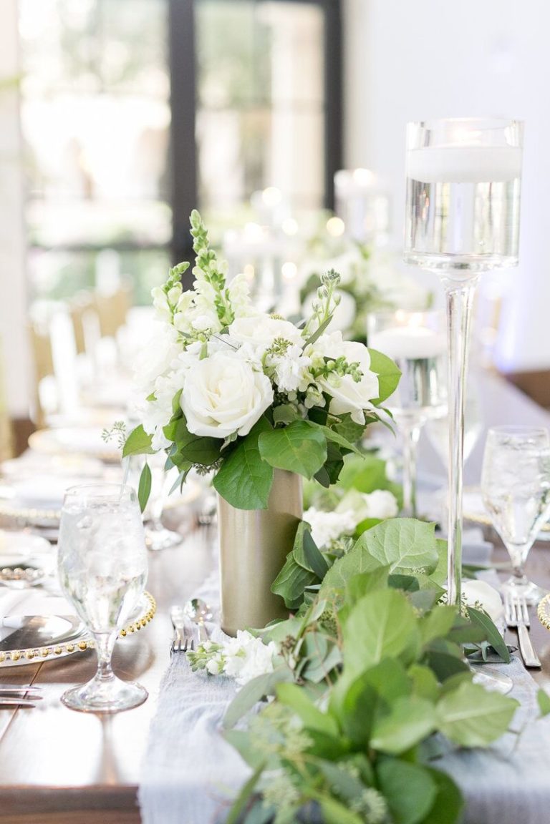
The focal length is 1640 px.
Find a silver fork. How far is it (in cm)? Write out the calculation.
Position in the image: (521, 625)
Opposite edges: (506, 590), (533, 666)
Size in the image = sqrt((533 - 506)^2 + (666 - 590)^2) = 81 px
Real size ≈ 7.4 cm
Distance from the camera = focal length * real size / size in the image = 1640 * 7.4 / 81 = 149.8 cm
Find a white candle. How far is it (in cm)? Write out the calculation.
Position in the image: (464, 164)
Opposite edges: (407, 164), (520, 162)
Size in the image = sqrt((520 - 407)^2 + (164 - 162)^2) = 113 px
Real size ≈ 9.2 cm
Distance from the camera = focal length * real size / size in the image = 1640 * 9.2 / 113 = 133.5 cm
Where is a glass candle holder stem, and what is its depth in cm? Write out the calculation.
Position in the image: (456, 418)
Opposite edges: (453, 601), (458, 280)
Size in the image = sqrt((458 - 453)^2 + (601 - 280)^2) = 321 px
Real size ≈ 26.9 cm
Distance from the camera = focal length * real size / size in the image = 1640 * 26.9 / 321 = 137.4 cm
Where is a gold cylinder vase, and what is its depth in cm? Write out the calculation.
Position in the image: (256, 554)
Opposite edges: (234, 634), (278, 471)
Size in the image = sqrt((278 - 234)^2 + (634 - 471)^2) = 169 px
Real size ≈ 14.9 cm
Distance from the camera = focal length * real size / size in the image = 1640 * 14.9 / 169 = 144.6 cm
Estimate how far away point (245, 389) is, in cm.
136.7
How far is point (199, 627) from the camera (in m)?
1.466
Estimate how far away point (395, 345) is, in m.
1.761
